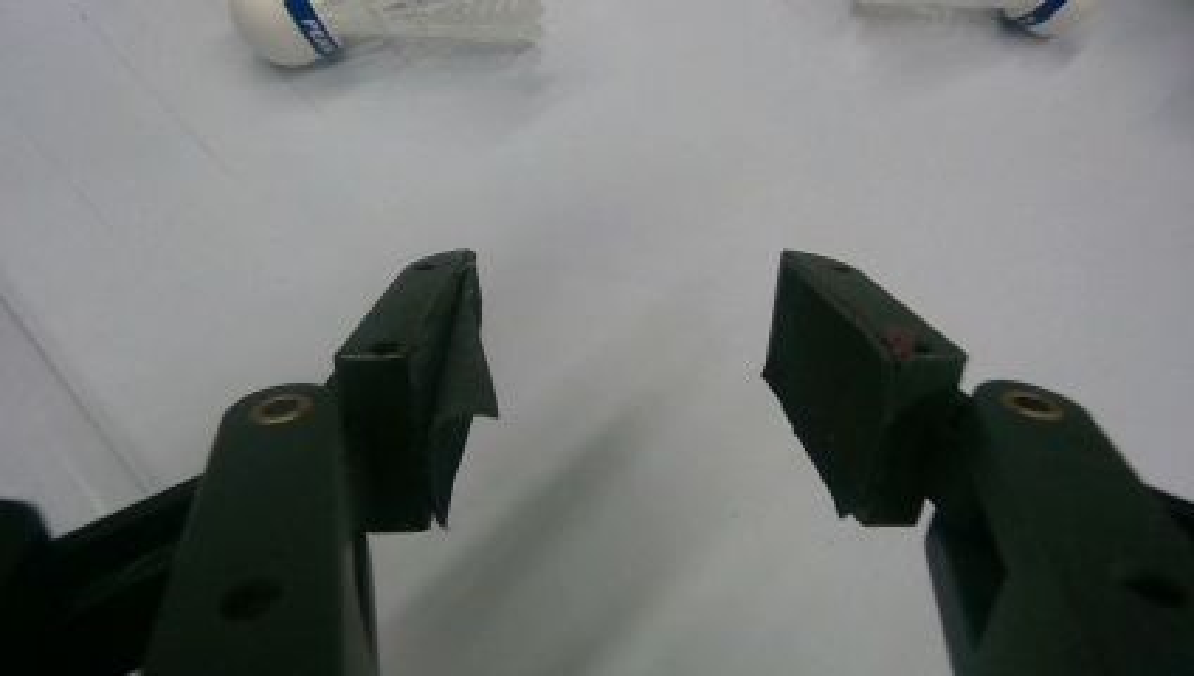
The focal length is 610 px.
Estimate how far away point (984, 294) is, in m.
0.18
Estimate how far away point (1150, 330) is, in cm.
17.9
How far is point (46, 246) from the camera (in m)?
0.15
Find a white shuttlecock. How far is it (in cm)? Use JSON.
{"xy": [297, 32], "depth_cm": 16.2}
